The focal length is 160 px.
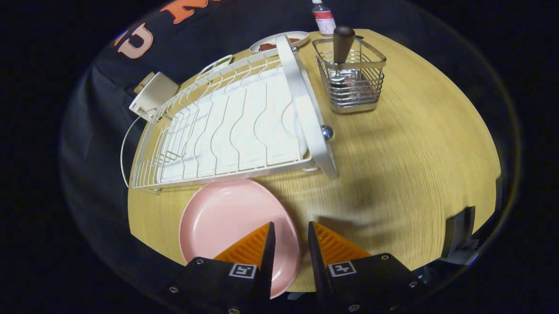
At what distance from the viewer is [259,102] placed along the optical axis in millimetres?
260

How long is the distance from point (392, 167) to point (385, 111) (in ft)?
0.31

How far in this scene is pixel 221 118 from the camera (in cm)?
28.2

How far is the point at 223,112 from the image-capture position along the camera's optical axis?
0.29 m

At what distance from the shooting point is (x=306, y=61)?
291mm

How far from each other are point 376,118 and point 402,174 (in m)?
0.09

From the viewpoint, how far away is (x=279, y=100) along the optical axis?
0.24 meters

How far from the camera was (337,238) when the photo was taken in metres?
0.10

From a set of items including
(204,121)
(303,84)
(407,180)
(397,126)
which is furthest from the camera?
(204,121)

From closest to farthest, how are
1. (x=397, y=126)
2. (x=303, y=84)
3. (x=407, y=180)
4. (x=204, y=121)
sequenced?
(x=303, y=84) < (x=407, y=180) < (x=397, y=126) < (x=204, y=121)

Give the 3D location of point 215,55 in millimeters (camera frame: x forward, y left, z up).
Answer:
(519, 295, 526)

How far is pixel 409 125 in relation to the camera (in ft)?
0.51

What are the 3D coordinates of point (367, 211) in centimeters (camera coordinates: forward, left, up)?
(13.8, -9.2, -6.6)

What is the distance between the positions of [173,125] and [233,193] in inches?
12.97

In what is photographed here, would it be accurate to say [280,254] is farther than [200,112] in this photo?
No

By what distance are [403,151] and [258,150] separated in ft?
0.64

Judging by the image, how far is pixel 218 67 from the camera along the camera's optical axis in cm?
41.4

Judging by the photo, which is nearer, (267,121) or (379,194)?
(379,194)

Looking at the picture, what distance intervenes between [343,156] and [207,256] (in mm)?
246

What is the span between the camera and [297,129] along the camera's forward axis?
21.0cm

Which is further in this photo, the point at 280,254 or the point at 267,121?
the point at 267,121

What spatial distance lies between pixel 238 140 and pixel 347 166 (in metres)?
0.17

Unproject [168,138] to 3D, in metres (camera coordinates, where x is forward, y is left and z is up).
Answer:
(0.342, 0.298, 0.059)
